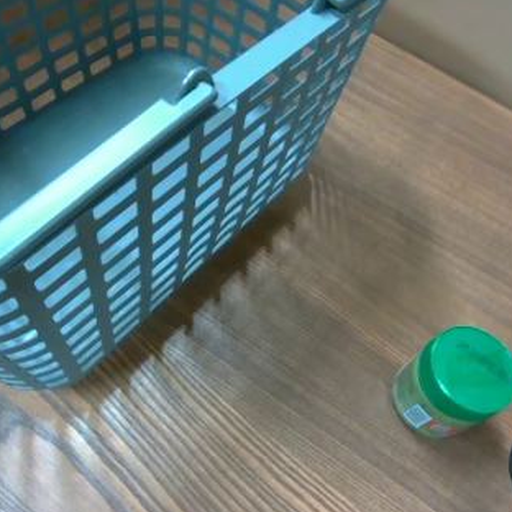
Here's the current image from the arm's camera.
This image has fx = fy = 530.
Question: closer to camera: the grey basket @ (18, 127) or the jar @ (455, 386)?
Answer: The jar.

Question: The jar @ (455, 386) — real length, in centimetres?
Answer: Approx. 9.8 centimetres.

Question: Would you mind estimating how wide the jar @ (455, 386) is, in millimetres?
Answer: Approx. 61 millimetres.

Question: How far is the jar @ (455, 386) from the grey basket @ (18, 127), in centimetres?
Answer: Approx. 45.9 centimetres.

